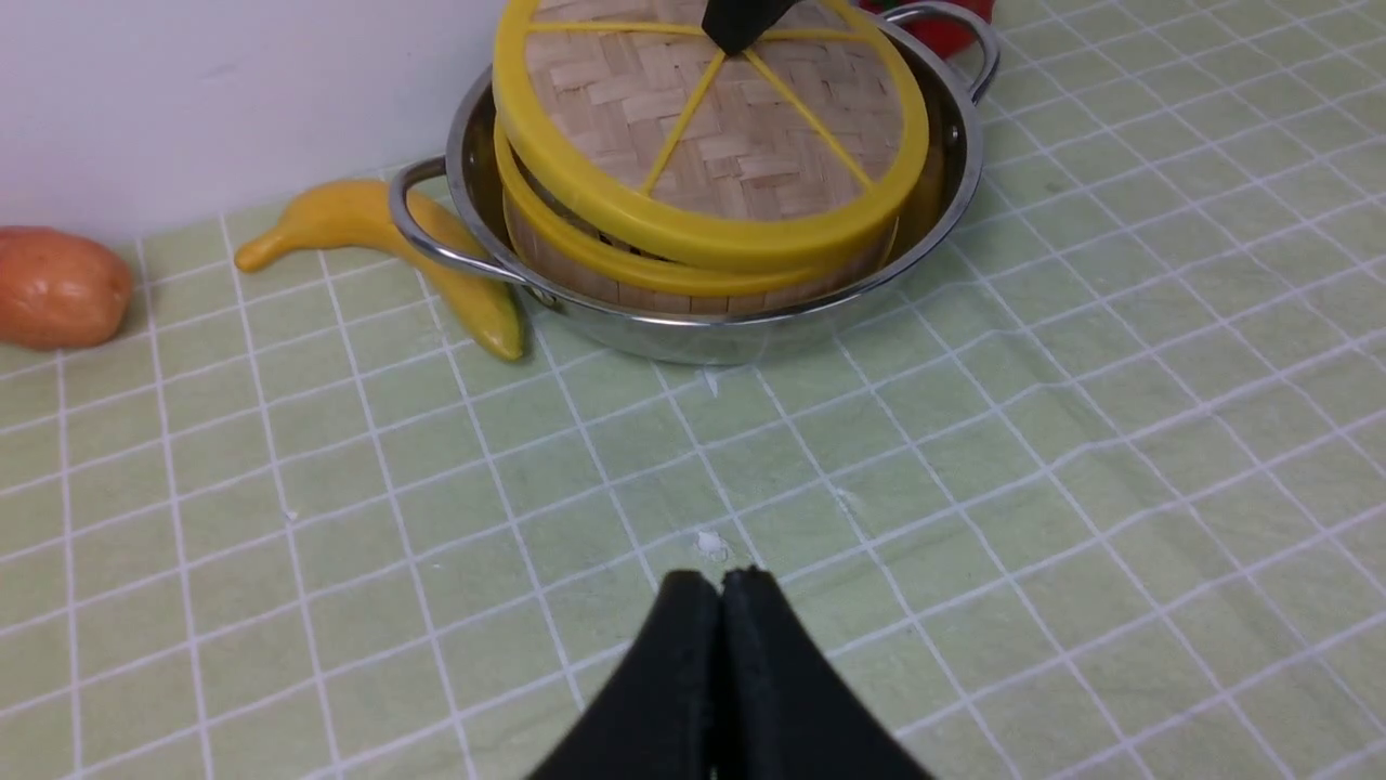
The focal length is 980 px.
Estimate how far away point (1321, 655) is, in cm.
40.6
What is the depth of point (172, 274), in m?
0.557
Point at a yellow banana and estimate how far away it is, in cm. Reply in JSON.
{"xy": [357, 226], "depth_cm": 54.8}
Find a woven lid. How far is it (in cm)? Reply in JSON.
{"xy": [747, 161], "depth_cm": 45.6}
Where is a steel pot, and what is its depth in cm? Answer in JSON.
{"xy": [953, 182], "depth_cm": 49.0}
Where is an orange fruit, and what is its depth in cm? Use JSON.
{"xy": [60, 288], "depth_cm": 49.1}
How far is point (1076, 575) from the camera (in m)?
0.429
